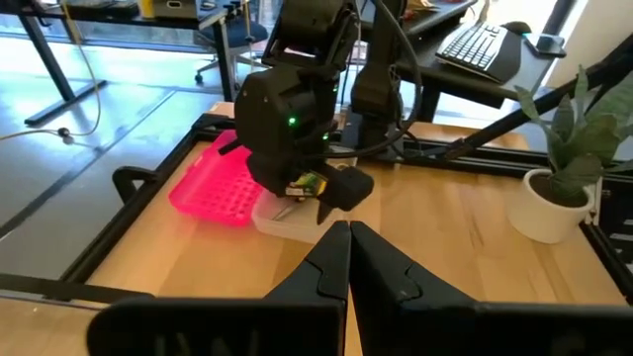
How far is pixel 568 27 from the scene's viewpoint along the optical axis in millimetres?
2470

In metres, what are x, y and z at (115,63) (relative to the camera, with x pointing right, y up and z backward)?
(-2.052, 1.182, -3.187)

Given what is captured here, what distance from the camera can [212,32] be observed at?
2175 mm

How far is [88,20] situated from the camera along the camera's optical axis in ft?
5.772

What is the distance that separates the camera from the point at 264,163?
0.352 metres

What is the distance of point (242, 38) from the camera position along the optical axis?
2552mm

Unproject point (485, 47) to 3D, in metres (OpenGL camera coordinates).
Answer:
(0.482, 0.388, -0.923)

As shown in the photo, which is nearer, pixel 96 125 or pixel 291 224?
pixel 291 224

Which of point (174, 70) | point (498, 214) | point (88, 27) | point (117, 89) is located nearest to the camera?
point (498, 214)

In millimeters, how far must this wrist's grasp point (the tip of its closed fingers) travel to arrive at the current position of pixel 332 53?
245

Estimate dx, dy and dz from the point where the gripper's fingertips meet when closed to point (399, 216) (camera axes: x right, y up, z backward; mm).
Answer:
(122, -38, -420)

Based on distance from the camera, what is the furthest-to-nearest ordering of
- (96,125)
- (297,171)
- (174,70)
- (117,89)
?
(174,70) → (117,89) → (96,125) → (297,171)

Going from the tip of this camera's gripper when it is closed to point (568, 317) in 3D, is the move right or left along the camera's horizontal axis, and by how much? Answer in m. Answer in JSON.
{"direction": "right", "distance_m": 0.017}

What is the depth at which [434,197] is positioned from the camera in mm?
570

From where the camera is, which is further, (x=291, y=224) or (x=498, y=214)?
(x=498, y=214)

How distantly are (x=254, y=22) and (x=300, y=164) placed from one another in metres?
2.879

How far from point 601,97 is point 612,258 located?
24.1 cm

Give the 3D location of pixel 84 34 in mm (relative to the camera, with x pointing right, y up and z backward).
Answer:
(-2563, 1607, -3456)

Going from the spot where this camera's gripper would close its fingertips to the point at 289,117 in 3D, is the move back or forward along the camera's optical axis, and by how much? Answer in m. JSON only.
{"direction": "forward", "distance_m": 0.177}

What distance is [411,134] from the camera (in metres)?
0.666

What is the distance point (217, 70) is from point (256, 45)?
0.506m

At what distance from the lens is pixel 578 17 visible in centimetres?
240.3

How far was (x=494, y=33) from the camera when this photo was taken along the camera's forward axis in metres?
1.054

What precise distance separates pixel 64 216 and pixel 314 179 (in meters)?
1.816

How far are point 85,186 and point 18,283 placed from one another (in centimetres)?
195.7

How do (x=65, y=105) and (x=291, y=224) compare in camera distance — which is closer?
(x=291, y=224)

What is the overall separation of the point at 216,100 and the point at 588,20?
9.713 feet
